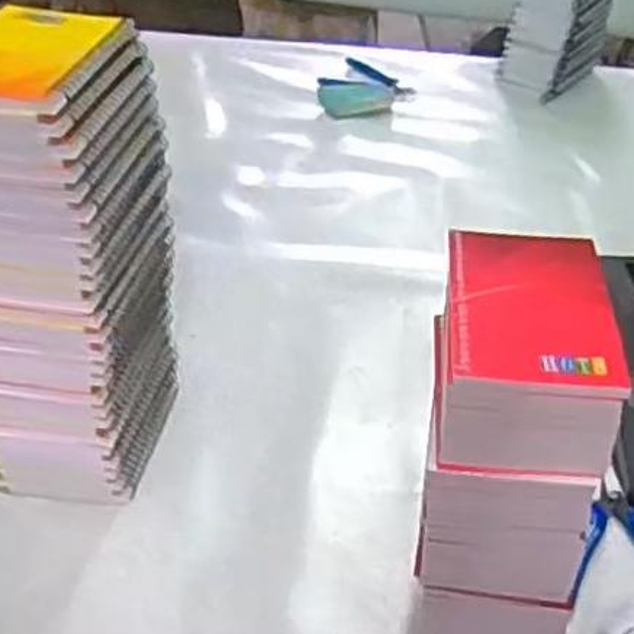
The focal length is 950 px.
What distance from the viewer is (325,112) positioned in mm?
1092

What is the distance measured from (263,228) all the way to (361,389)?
27.4 centimetres

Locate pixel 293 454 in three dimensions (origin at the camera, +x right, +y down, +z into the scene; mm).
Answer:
(-17, 100, 684)

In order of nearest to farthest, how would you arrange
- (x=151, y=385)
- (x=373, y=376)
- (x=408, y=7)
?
(x=151, y=385), (x=373, y=376), (x=408, y=7)

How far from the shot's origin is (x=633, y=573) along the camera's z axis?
58.9 cm

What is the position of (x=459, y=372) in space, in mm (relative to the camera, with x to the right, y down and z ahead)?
(65, 25, 432)

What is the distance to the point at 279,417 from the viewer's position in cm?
71.4

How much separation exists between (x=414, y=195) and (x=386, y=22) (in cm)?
168.4

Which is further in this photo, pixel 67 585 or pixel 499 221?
pixel 499 221

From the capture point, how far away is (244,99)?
3.756 ft

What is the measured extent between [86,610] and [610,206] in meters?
0.676

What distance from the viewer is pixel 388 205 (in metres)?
0.997

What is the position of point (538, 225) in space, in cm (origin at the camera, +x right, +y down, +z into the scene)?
(23.2, -9.5, 98.9)

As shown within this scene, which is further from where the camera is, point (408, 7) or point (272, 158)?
point (408, 7)

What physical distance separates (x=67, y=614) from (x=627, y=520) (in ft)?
1.205

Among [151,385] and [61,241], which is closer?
[61,241]

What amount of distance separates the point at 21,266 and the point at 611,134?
0.771m

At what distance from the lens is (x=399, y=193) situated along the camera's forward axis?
1012 millimetres

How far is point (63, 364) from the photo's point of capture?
58.3cm

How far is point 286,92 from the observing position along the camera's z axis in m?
1.150

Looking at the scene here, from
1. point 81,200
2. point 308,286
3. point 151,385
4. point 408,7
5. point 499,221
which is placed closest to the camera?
point 81,200

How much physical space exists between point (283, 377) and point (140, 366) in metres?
0.141

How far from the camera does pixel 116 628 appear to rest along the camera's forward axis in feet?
1.857
